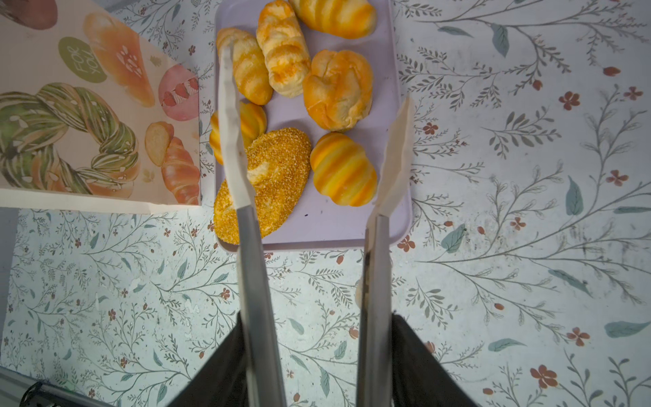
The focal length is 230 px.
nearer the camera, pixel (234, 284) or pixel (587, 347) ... Pixel (587, 347)
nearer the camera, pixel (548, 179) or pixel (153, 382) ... Pixel (548, 179)
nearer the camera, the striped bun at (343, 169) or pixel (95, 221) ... The striped bun at (343, 169)
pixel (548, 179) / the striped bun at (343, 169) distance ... 20.3 cm
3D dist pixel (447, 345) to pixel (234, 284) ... 27.3 cm
